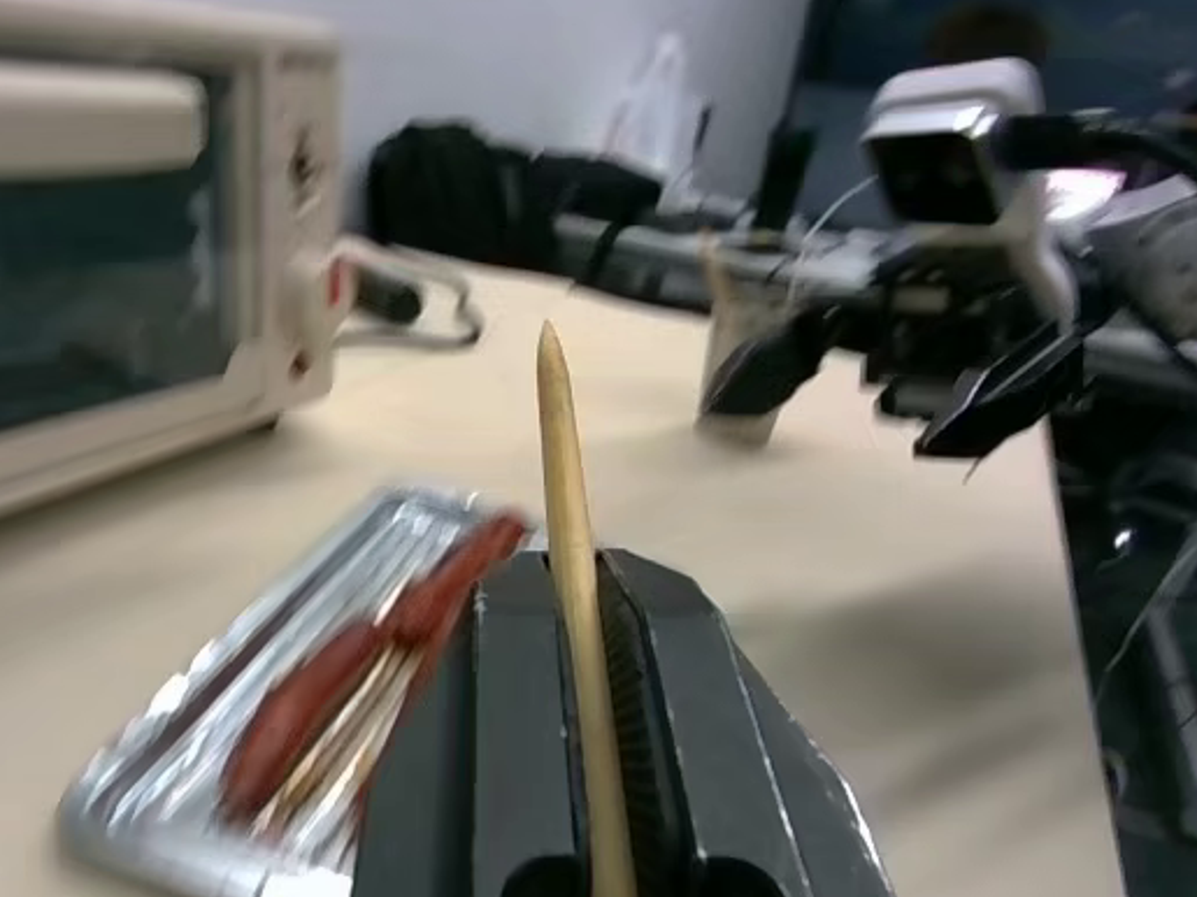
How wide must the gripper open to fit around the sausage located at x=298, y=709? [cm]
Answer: About 1.8 centimeters across.
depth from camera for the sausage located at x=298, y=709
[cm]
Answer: Close to 25.2 centimeters.
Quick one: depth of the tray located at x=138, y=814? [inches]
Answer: 9.0 inches.
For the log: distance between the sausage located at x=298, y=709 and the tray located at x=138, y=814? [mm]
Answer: My estimate is 48 millimeters.
